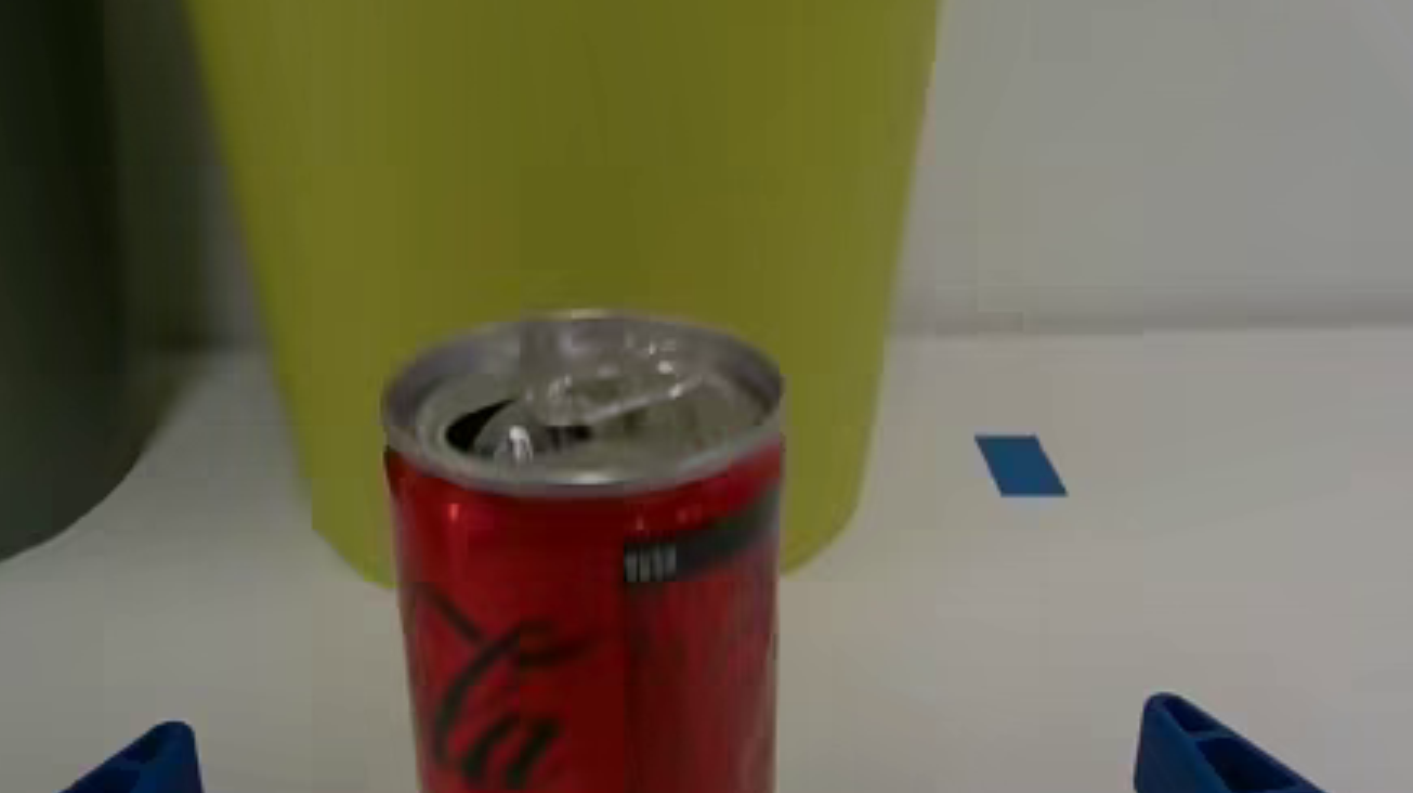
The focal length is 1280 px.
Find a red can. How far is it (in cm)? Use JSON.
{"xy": [586, 563], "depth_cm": 14.5}
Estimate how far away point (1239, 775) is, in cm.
13.6
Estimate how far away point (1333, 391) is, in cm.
42.0
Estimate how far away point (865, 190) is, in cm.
28.7
